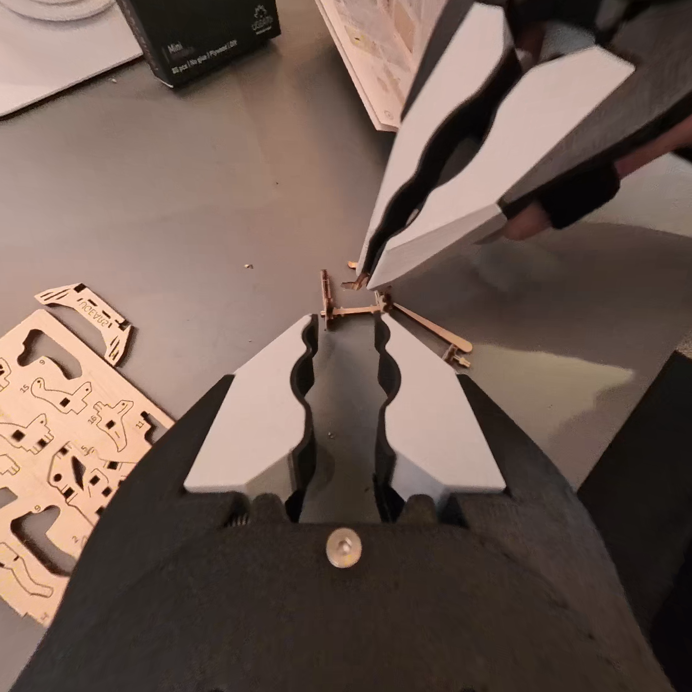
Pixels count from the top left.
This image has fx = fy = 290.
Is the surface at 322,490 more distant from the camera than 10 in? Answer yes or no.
no
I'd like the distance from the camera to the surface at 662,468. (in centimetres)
That's 16.9 cm.
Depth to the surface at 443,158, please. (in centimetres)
Looks like 12.0 cm.
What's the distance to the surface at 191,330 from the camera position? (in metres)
0.160 m from the camera.
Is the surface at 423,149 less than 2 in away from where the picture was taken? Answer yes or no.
no
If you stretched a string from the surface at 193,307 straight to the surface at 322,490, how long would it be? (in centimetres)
Looks like 12.1 cm.
